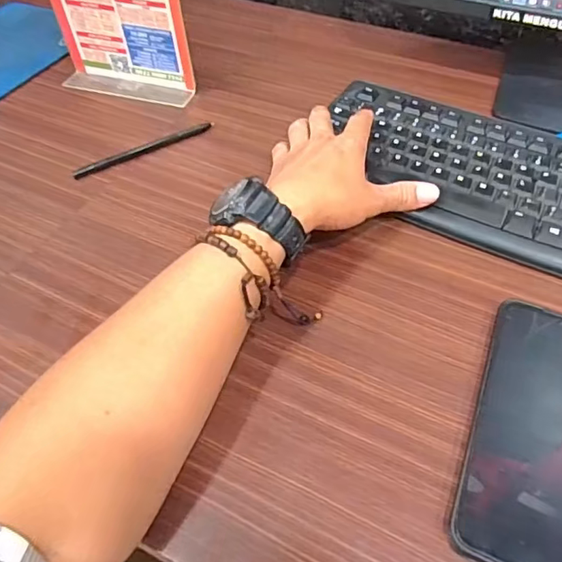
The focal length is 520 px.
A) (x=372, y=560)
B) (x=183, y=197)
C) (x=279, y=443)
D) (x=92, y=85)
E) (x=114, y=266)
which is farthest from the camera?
(x=92, y=85)

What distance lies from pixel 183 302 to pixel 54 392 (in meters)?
0.08

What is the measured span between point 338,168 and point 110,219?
7.94 inches

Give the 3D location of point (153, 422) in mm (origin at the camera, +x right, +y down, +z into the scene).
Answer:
(-64, 70, 282)

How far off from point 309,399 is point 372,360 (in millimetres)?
49

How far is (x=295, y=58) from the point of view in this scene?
0.61 metres

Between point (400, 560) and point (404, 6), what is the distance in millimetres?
611

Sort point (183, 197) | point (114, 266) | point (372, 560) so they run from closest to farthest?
1. point (372, 560)
2. point (114, 266)
3. point (183, 197)

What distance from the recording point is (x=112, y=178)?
0.48 m

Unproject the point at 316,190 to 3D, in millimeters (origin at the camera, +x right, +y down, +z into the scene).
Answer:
(25, -63, 350)

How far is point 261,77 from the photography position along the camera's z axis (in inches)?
23.26

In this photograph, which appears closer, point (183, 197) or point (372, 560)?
point (372, 560)

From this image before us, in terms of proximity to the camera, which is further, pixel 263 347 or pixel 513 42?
pixel 513 42

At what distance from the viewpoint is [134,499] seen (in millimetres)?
277

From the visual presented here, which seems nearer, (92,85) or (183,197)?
(183,197)

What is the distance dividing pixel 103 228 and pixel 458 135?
32.3 cm

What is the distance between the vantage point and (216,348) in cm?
31.0

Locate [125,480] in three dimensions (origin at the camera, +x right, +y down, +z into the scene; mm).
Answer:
(-74, 94, 272)

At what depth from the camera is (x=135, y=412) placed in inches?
10.88

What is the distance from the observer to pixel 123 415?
27.3cm

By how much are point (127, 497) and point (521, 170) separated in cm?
37.4

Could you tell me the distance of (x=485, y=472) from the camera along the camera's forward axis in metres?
0.30

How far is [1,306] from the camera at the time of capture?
391 mm
